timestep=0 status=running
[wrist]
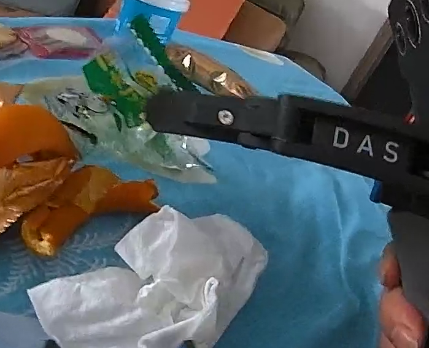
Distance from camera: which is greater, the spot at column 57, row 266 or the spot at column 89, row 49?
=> The spot at column 89, row 49
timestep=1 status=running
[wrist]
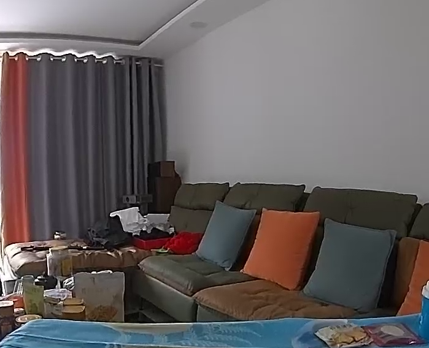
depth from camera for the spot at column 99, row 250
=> ~256.0 centimetres
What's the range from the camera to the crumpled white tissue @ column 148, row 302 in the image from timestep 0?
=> ~11.8 centimetres
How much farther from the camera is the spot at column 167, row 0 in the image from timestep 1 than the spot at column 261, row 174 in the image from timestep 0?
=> 267.5 centimetres
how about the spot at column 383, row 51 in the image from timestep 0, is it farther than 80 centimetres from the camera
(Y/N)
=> Y
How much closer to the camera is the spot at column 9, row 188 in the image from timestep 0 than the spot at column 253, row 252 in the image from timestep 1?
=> 200.8 centimetres
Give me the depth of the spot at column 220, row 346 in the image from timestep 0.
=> ~14.0 centimetres
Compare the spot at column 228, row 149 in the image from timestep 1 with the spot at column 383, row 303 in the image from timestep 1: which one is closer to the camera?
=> The spot at column 383, row 303 in the image from timestep 1
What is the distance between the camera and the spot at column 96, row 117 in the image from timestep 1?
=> ~382.4 centimetres
